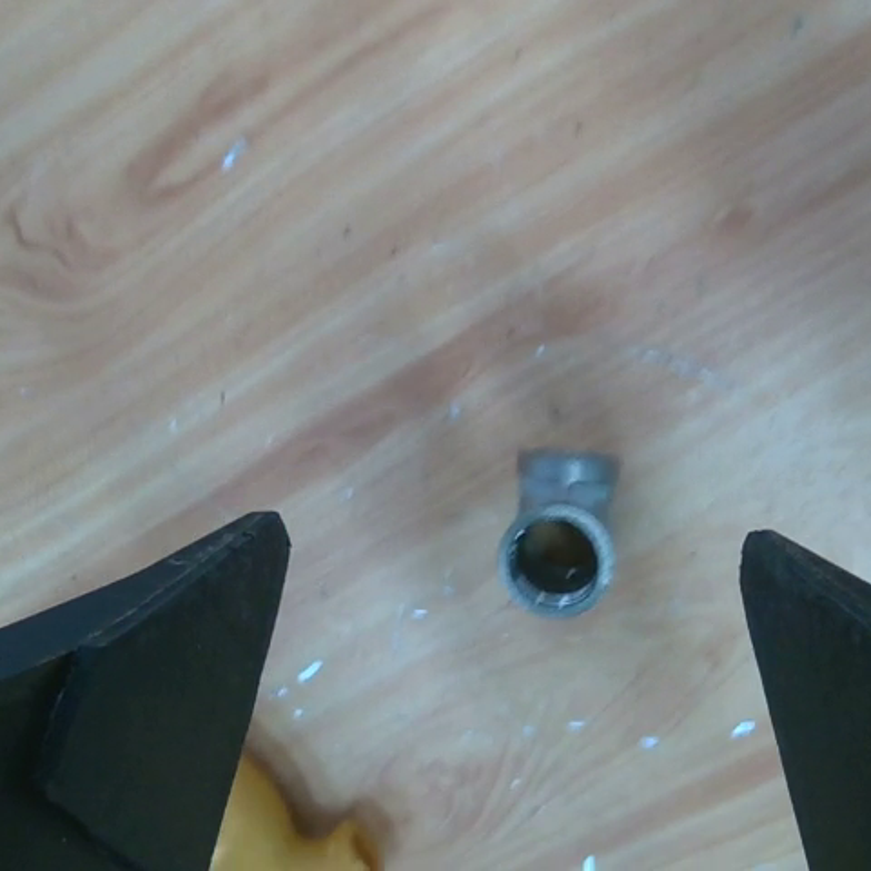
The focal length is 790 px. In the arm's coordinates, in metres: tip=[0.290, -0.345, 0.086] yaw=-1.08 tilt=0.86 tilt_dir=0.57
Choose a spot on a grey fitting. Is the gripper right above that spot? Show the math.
Grey fitting: pixel (559, 545)
Spot straight below the gripper: (525, 524)
Offset right in the picture ≈ 0.007 m
Offset up in the picture ≈ -0.006 m
Picture right, in the arm's axes = (cos(yaw), sin(yaw)) = (cos(-1.08), sin(-1.08)) = (0.471, -0.882)
Picture up, in the arm's axes = (-sin(yaw), cos(yaw)) = (0.882, 0.471)
Move = offset right × picture right + offset up × picture up = 0.007 × (0.471, -0.882) + (-0.006) × (0.882, 0.471) = (-0.002, -0.009) m
Target = tip + move = (0.290, -0.345) + (-0.002, -0.009) = (0.288, -0.354) m
Distance to move = √((-0.002)² + (-0.009)²) = 0.009 m
Lined up (within 0.02 m)? 0.009 < 0.02, so yes
